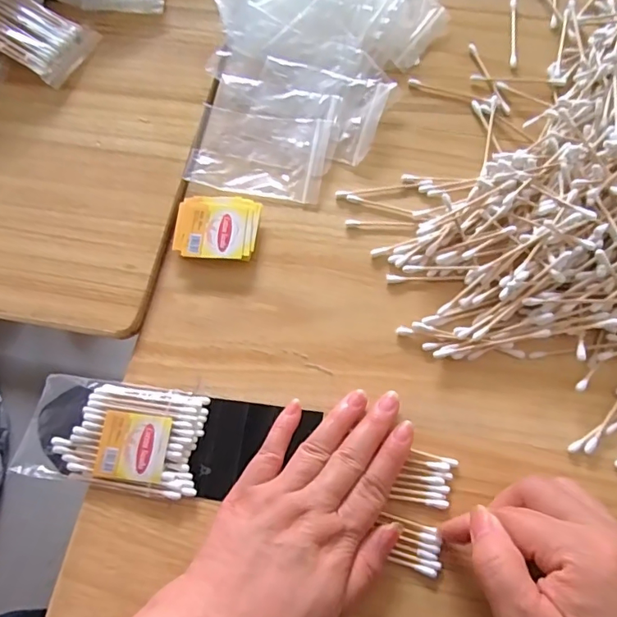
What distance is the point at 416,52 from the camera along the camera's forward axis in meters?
0.405

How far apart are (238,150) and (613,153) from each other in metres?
0.263

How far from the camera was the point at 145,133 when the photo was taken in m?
0.386

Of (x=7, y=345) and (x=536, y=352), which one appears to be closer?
(x=536, y=352)

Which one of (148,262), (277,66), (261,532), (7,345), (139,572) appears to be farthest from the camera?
(7,345)

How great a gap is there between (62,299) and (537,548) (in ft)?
1.053

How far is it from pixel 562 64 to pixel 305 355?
1.013 ft

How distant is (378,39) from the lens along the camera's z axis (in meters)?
0.398

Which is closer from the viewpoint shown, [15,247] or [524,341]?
[524,341]

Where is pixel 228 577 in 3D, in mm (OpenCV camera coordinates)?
(-39, 132, 245)

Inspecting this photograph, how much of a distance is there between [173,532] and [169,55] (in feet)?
1.190

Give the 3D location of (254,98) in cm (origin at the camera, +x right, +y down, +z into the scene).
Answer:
(-4.2, -16.5, 39.3)

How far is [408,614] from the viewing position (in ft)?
0.901

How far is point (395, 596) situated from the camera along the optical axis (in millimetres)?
278

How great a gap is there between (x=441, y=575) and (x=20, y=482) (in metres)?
0.795

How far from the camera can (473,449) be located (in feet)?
0.996

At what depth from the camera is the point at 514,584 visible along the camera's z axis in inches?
8.59

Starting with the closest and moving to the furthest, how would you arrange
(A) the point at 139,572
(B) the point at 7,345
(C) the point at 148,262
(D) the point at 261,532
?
(D) the point at 261,532 → (A) the point at 139,572 → (C) the point at 148,262 → (B) the point at 7,345

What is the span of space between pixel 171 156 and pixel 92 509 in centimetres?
25.1

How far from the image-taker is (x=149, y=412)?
0.312m

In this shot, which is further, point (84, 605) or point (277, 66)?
point (277, 66)

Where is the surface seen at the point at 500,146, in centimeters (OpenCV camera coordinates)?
(14.4, -12.2, 37.4)

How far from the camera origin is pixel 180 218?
35.8cm
